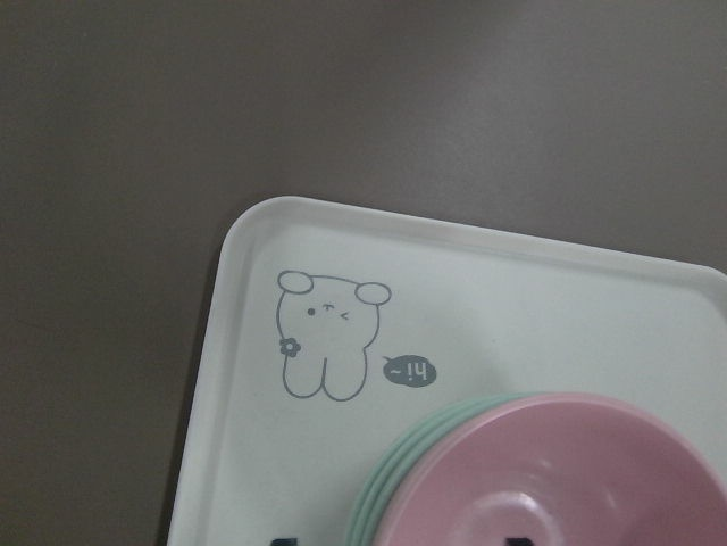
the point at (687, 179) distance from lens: 34 cm
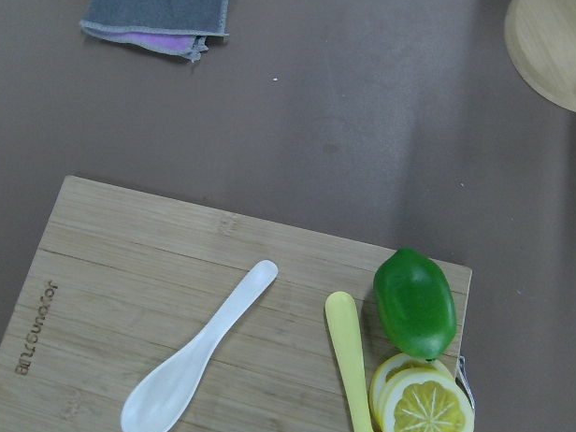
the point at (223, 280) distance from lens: 33 cm
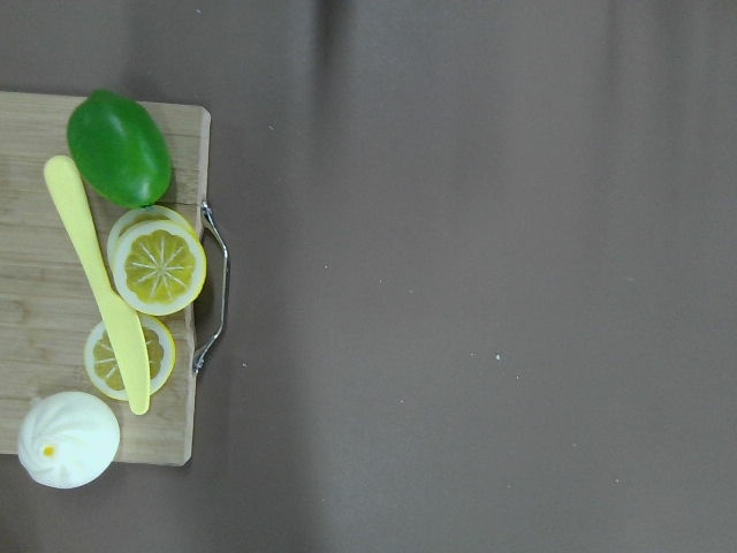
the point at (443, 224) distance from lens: 37 cm
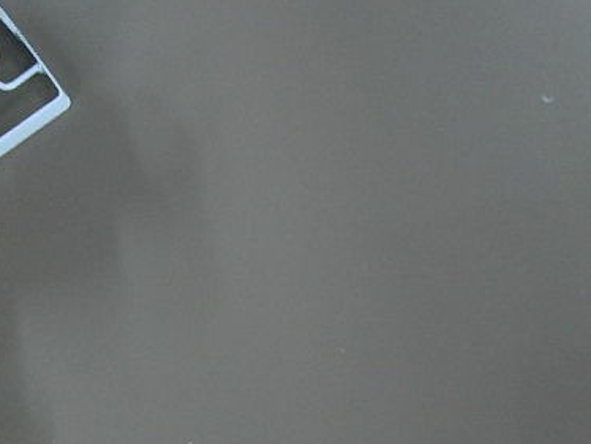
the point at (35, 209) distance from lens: 46 cm
